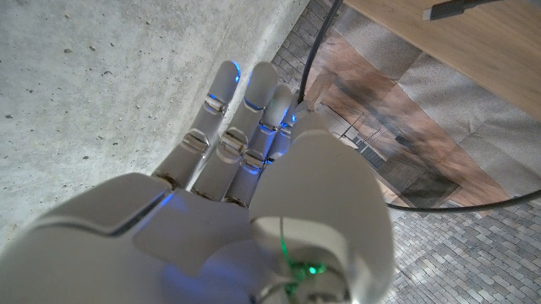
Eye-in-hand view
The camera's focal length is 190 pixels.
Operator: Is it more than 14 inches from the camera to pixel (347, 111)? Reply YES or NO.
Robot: YES.
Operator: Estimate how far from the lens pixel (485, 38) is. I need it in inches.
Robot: 12.8 inches.
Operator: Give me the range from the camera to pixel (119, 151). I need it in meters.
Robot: 0.440 meters.
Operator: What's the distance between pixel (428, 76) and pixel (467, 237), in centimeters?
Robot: 41.9 centimeters.
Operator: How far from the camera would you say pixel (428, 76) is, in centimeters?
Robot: 47.7 centimeters.
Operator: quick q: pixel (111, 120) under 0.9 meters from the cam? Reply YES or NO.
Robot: YES.
